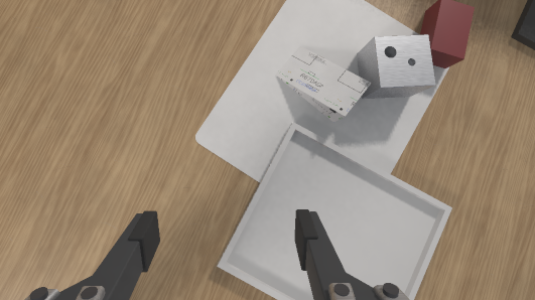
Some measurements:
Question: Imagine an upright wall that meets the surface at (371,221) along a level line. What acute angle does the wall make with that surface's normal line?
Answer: 0 deg

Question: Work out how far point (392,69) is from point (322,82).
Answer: 9 centimeters

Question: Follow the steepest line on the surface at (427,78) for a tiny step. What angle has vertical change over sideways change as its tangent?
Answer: 0 deg

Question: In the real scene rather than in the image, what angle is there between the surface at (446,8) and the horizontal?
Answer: 0 deg

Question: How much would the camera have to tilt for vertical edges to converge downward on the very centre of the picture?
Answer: 8 deg

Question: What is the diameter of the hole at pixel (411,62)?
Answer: 1 centimeter

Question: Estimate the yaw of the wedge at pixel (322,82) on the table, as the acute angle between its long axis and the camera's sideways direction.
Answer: 39 deg

